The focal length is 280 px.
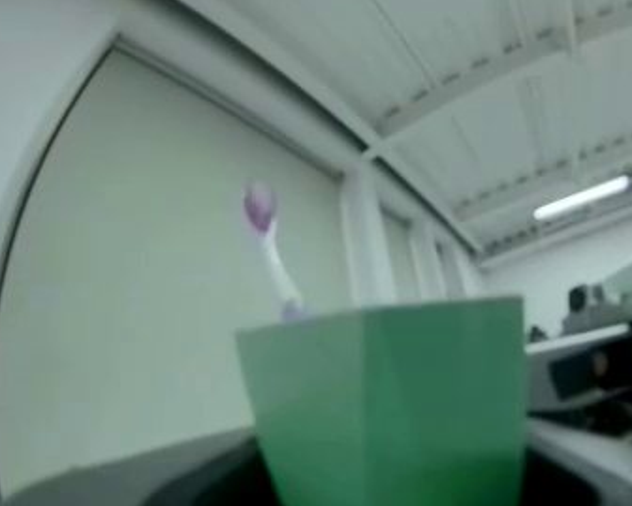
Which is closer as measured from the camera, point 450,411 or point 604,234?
point 450,411

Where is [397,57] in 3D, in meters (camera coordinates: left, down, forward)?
(-0.436, -1.223, 1.535)

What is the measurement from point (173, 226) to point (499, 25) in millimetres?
2014

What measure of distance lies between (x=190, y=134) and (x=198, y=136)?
0.126 feet

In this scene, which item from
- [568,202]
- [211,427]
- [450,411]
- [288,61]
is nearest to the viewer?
[450,411]

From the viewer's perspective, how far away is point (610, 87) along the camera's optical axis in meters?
1.35

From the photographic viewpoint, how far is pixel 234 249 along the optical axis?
1.20 m

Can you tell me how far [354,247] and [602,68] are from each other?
7.717 ft

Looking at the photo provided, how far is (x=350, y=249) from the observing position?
1791 mm

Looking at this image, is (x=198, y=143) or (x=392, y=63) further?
(x=392, y=63)

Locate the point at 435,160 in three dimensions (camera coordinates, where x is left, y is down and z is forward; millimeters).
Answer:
(-1036, -859, 2349)

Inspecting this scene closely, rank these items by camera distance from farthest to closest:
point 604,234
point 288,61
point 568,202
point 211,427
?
point 604,234 → point 568,202 → point 288,61 → point 211,427

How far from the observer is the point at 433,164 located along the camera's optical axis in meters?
2.40

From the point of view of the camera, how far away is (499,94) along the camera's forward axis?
167.5 centimetres

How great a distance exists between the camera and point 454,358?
58 millimetres

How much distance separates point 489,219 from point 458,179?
3.374 ft

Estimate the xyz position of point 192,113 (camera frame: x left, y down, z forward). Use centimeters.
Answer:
(59.4, -64.5, 129.2)

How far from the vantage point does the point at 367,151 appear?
6.527 feet

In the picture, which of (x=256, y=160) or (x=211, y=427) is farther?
(x=256, y=160)

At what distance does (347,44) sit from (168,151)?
3.744 feet

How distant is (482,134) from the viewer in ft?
6.69

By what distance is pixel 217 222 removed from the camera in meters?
1.19

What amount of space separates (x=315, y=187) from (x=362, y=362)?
70.83 inches
